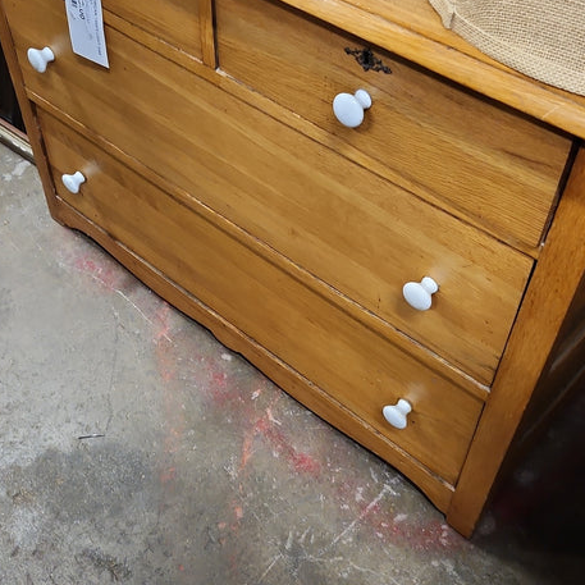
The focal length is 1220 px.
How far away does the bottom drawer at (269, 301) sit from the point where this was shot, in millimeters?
1681 mm

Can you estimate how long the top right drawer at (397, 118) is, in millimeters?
410 mm

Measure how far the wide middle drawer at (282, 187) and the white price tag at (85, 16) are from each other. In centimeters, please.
35.2 cm

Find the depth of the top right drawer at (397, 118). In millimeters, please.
1300 mm

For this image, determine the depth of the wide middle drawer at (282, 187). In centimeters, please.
149.5 cm

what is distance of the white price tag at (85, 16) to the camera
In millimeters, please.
1584 mm

